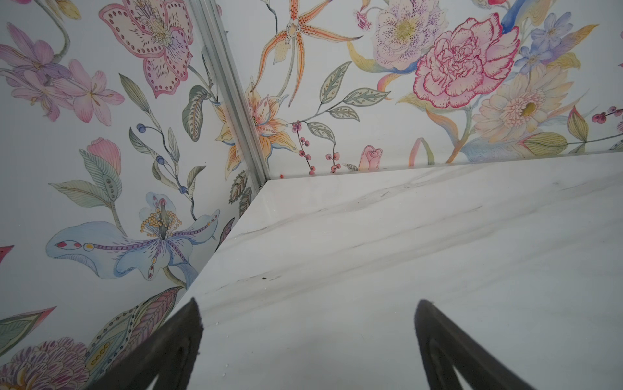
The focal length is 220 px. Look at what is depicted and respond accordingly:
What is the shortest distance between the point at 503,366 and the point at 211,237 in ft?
1.44

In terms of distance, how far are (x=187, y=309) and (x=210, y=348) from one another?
18.8cm

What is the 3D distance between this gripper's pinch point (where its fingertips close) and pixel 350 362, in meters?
0.14

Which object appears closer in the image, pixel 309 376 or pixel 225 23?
pixel 309 376

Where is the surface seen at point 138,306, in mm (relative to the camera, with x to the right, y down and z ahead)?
(-231, 148, 296)

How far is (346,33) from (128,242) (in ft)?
1.54

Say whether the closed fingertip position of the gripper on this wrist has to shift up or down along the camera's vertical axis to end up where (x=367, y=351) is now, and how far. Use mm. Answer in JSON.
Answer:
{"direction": "down", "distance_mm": 84}

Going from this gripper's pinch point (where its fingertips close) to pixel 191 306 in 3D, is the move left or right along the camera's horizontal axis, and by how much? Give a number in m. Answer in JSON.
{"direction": "left", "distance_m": 0.047}

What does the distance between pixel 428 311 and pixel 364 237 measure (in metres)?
0.23

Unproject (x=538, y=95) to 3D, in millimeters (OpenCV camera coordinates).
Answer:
(402, -153, 381)

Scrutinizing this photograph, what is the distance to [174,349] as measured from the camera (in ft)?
0.25

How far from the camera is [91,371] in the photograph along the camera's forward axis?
0.25 metres

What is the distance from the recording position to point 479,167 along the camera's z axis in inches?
15.46

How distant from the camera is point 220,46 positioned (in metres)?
0.44

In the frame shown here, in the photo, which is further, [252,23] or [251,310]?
[252,23]

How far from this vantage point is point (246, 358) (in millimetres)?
212

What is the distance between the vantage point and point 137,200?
303mm

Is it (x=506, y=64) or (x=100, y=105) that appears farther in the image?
(x=506, y=64)

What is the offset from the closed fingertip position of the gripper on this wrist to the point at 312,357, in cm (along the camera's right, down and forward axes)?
(0.5, 9.3, 10.7)

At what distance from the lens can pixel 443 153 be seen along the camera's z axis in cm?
45.7

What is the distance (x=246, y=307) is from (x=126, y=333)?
167 mm

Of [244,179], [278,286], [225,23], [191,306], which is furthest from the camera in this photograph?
[244,179]

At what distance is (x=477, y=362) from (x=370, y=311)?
6.99 inches

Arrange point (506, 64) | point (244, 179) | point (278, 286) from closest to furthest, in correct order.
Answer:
1. point (278, 286)
2. point (506, 64)
3. point (244, 179)

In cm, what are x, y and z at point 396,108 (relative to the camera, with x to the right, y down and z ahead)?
(17.7, -15.3, 44.3)

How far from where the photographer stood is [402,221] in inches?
12.67

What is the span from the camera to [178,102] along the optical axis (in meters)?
0.37
